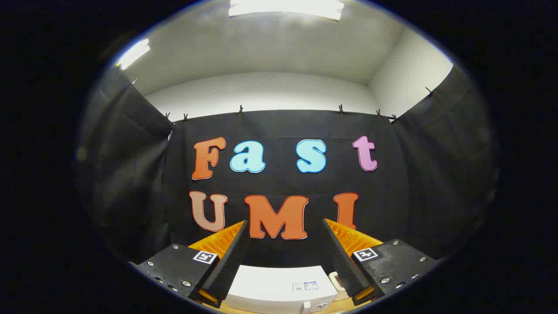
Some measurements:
<question>What's the camera depth reading for the spot at (257, 117)?
A) 53.5cm
B) 160.6cm
C) 278.3cm
D) 92.7cm</question>
<answer>D) 92.7cm</answer>
<question>How far into the scene is the spot at (317, 111), counting from the camera?
A) 41.2cm
B) 62.4cm
C) 94.6cm
D) 143.5cm</question>
<answer>C) 94.6cm</answer>
<question>What depth would a depth sensor at the camera report for the spot at (314, 255)?
A) 135.4cm
B) 61.8cm</question>
<answer>B) 61.8cm</answer>
<question>In this photo, does the spot at (375, 102) lie less than 300cm from the point the shot was taken from?
A) No
B) Yes</question>
<answer>B) Yes</answer>
<question>Estimate the distance that separates the spot at (267, 168) and the spot at (257, 117).
A) 74.6cm
B) 25.3cm
C) 14.8cm
D) 43.5cm</question>
<answer>D) 43.5cm</answer>
<question>How far is the spot at (246, 78) from where the picture was taken?
A) 86.6cm
B) 123.1cm
C) 175.1cm
D) 249.0cm</question>
<answer>C) 175.1cm</answer>
<question>distance from camera to the spot at (300, 146)?
A) 82.7cm
B) 22.1cm
C) 42.8cm</question>
<answer>A) 82.7cm</answer>
<question>Estimate the true distance between the spot at (314, 255) and the spot at (246, 78).
A) 123.1cm
B) 244.7cm
C) 173.6cm
D) 87.3cm</question>
<answer>B) 244.7cm</answer>
